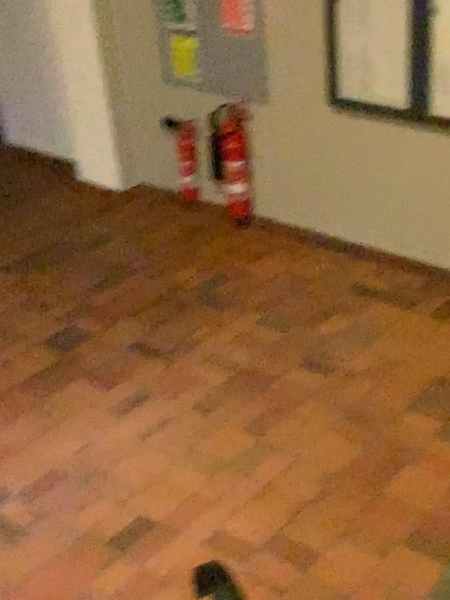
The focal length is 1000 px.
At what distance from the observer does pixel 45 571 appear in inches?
142

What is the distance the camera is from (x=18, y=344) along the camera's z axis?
501 cm

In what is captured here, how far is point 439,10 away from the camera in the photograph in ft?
15.0

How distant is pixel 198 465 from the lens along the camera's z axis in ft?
13.3

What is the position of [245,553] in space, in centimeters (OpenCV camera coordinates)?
(7, 92, 361)

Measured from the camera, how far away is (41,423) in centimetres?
441

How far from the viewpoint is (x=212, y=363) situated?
470cm

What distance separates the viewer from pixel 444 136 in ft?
15.9

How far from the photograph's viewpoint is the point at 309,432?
418cm

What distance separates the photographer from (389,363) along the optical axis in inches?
179
